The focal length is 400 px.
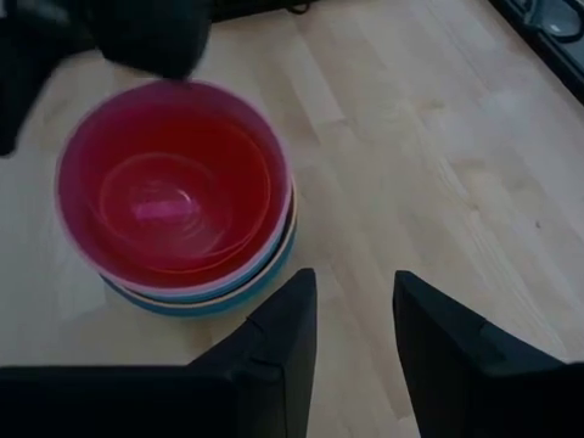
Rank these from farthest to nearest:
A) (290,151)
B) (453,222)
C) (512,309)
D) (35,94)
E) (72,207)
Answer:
(290,151)
(453,222)
(512,309)
(72,207)
(35,94)

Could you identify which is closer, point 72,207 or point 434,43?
point 72,207

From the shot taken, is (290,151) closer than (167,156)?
No

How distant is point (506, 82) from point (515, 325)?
32.9 cm

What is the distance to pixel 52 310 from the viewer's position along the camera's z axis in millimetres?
377

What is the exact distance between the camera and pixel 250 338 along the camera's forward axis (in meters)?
0.068

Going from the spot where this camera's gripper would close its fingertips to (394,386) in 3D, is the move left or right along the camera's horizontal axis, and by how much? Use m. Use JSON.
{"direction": "right", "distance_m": 0.073}

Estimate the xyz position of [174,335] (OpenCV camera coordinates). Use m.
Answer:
(-0.106, 0.105, 0.363)

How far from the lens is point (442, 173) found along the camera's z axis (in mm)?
441

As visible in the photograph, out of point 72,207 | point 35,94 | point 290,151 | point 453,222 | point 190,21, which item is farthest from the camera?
point 290,151

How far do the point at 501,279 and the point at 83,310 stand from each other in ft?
1.322

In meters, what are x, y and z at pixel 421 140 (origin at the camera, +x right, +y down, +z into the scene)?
(0.155, -0.094, 0.465)

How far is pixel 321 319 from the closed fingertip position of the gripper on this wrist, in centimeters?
26.9

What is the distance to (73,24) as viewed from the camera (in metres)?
0.170

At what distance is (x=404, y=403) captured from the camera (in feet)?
1.084

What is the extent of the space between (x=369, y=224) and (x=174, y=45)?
29.2cm

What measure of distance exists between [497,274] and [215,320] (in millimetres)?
278

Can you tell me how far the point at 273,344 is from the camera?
6.6 cm

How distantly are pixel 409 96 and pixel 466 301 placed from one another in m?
0.269

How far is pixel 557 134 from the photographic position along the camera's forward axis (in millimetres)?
466

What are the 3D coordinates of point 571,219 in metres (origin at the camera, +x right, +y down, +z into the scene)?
(0.303, 0.001, 0.410)

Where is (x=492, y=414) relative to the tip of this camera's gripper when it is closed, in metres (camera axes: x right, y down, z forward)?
(0.011, 0.008, -0.055)

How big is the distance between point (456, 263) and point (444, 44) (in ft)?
1.099

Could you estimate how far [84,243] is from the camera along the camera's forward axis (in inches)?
9.97

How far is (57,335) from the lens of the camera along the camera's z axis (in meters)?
0.367

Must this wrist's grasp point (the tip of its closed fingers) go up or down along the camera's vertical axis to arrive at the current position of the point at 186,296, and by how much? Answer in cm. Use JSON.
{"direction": "down", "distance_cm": 3.1}

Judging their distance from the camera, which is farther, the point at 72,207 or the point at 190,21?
the point at 72,207
